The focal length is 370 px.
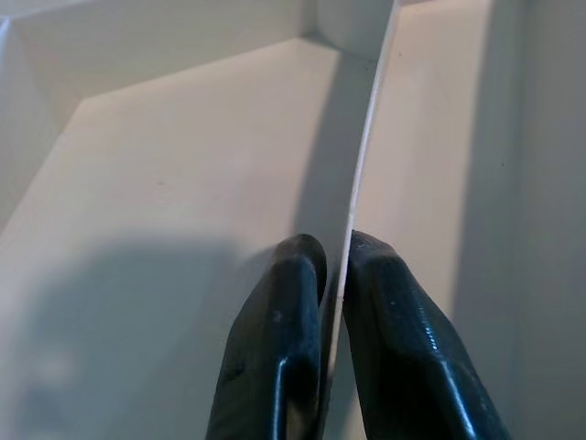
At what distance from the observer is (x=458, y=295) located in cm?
10.4

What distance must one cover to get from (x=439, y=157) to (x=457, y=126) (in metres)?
0.02

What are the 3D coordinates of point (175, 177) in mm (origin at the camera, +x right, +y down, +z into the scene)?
(-50, -17, 150)

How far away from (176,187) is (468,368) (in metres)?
0.12

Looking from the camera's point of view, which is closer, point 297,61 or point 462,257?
point 462,257

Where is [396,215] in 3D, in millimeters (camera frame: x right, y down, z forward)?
(32, -1, 117)

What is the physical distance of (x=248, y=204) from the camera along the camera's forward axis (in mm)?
134

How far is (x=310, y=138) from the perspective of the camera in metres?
0.14

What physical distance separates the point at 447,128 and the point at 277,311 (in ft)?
0.34

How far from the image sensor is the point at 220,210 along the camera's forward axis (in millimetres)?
136

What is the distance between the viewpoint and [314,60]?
0.564 ft

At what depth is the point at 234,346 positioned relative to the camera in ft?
0.22

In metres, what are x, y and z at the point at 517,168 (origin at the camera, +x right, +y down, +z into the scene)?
(0.074, -0.017, 0.123)

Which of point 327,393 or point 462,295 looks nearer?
point 327,393

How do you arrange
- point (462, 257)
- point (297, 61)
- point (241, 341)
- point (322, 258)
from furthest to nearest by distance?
1. point (297, 61)
2. point (462, 257)
3. point (322, 258)
4. point (241, 341)

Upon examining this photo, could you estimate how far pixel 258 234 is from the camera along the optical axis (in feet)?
0.41

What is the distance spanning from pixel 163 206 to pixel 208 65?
8.7 centimetres

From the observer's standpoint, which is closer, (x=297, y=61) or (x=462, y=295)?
(x=462, y=295)

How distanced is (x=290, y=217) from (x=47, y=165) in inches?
5.10

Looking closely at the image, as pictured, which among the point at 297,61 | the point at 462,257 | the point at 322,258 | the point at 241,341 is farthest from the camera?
the point at 297,61

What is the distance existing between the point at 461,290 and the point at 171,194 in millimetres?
109

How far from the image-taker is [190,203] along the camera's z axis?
0.14m

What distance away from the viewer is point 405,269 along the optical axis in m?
0.08
